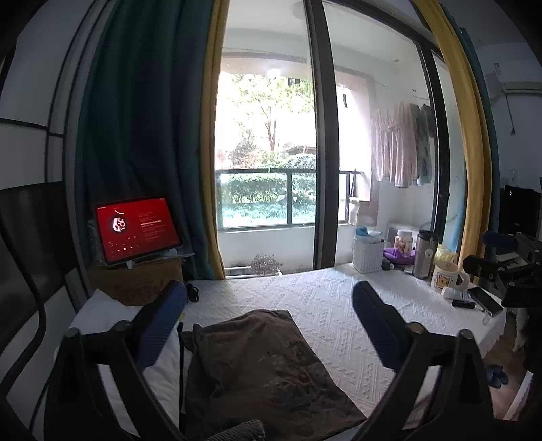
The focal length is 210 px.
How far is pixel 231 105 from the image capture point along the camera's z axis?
65.1 centimetres

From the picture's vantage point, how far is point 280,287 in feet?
2.111

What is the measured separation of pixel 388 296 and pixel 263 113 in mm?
753

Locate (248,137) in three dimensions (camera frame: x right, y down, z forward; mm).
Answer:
(-77, -316, 712)

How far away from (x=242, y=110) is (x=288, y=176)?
0.314 meters

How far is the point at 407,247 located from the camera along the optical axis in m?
0.709

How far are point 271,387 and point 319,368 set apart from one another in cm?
10.2

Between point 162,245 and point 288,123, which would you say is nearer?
point 162,245

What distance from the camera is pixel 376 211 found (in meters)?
2.229

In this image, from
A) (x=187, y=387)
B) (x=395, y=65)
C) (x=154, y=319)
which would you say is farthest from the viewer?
(x=395, y=65)

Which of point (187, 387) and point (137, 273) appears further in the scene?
point (137, 273)

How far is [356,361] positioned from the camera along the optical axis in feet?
1.069

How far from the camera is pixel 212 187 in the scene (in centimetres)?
55.8

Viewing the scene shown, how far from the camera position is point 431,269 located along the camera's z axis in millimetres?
562

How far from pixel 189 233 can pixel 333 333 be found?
1.563 feet

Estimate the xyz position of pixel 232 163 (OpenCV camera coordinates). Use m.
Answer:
(-0.134, -0.224, 0.732)

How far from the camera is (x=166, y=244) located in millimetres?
533

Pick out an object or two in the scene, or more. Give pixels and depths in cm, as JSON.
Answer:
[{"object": "red tablet screen", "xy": [137, 230], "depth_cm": 48.6}, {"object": "brown garment", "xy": [264, 365], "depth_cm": 31.5}]
